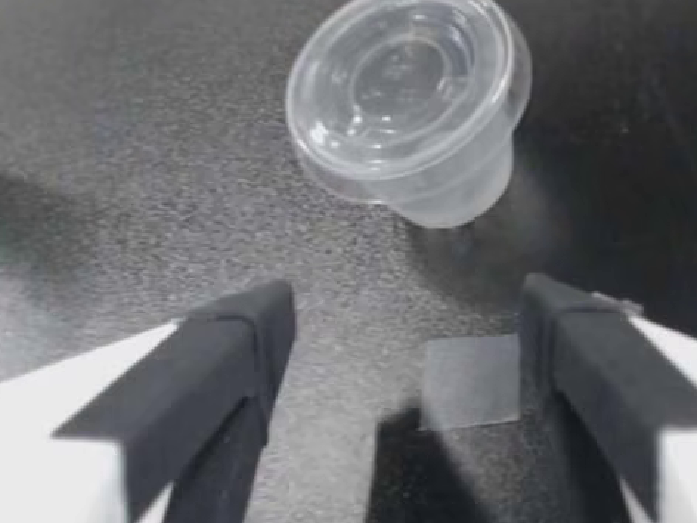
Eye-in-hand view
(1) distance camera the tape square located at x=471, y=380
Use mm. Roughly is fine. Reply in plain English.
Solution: The depth is 171 mm.
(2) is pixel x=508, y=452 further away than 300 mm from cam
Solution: No.
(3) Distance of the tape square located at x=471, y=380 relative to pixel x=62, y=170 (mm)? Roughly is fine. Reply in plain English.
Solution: They're about 127 mm apart.
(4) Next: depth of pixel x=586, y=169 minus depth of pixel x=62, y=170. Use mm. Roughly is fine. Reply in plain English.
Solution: Around -59 mm, I think.
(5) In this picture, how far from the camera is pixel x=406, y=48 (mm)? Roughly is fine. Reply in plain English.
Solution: Maybe 163 mm.
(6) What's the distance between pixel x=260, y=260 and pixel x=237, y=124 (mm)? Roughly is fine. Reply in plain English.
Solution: Roughly 40 mm.
